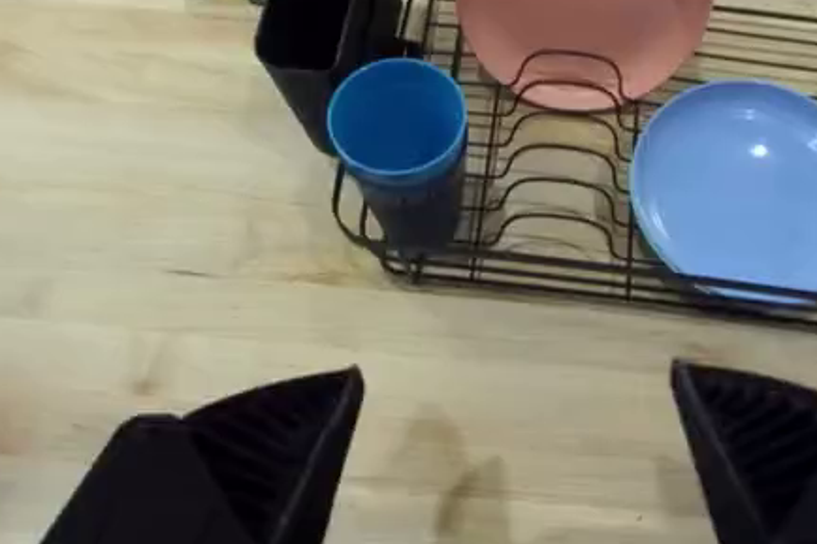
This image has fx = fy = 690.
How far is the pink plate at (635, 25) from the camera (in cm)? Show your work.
Real size: about 16.2 cm
Edges: (473, 48), (695, 48)
Size in pixels = 695 - 473 = 222 px
Depth = focal length * real size / size in pixels = 690 * 16.2 / 222 = 50.4 cm
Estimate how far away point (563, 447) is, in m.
0.46
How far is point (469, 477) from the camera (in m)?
0.45
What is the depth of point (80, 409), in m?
0.46
